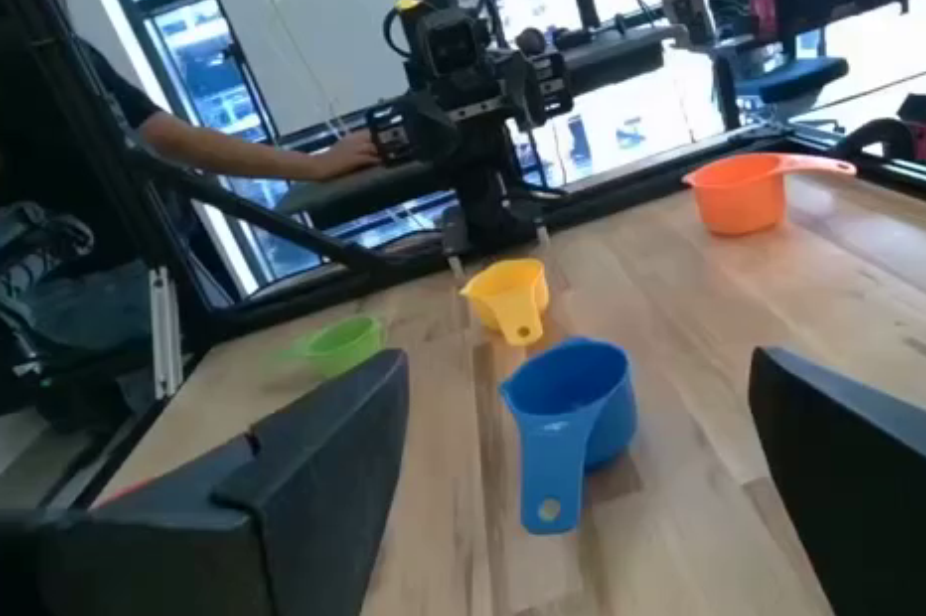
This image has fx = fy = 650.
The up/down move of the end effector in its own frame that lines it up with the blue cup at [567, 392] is 0.165 m down.
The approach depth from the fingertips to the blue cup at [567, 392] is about 0.261 m.
